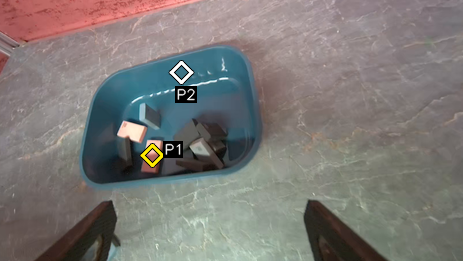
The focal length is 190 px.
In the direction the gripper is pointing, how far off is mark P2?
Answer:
0.236 m
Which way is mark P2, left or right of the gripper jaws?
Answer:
left
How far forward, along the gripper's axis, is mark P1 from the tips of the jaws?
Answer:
0.165 m
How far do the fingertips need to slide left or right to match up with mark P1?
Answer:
left 0.087 m
